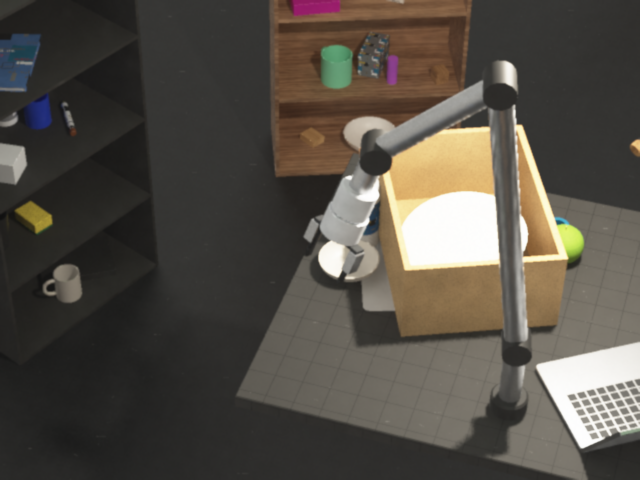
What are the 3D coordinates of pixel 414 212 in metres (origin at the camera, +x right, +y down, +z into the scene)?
(0.187, -0.054, 3.077)

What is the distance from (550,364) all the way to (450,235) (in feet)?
1.13

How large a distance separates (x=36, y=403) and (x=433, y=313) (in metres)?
1.49

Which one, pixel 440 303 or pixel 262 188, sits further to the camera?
pixel 262 188

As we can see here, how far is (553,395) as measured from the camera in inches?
110.06

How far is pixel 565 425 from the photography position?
2.75 metres

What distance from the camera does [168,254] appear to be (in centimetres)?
443.6

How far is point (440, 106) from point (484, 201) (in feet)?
2.42

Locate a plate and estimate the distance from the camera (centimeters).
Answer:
(454, 229), 304.8 centimeters

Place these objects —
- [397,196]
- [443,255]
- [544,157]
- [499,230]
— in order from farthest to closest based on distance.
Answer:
[544,157]
[397,196]
[443,255]
[499,230]

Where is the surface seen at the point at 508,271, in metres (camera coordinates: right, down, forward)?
(0.308, 0.052, 2.543)

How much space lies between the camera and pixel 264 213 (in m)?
4.57

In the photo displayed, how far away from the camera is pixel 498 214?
8.110 ft

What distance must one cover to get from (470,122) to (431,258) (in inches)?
77.79

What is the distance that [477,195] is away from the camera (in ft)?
10.14

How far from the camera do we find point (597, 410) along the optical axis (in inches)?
108.99

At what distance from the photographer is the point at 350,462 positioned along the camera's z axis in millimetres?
3871

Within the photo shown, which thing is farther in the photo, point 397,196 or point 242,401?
point 397,196
